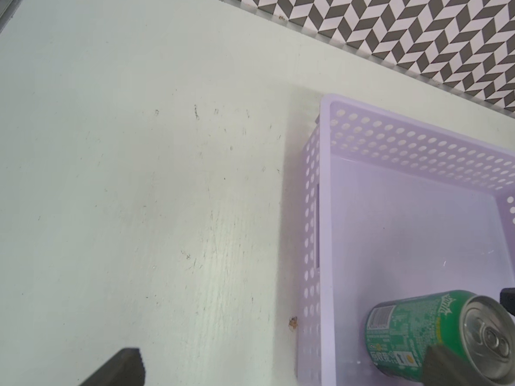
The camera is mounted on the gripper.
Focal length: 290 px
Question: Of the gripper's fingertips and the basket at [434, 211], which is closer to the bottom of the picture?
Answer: the gripper's fingertips

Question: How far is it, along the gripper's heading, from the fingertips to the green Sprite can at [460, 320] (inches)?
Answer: 3.2

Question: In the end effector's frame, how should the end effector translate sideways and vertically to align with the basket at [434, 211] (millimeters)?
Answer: 221 to the right, 115 down

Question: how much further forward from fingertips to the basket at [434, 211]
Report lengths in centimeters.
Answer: 26.9

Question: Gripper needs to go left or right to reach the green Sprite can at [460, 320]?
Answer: right

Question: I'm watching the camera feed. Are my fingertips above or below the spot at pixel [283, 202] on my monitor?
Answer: below

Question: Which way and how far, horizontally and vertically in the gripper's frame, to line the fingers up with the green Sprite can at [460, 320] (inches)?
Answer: 5.3 to the right, 3.2 down

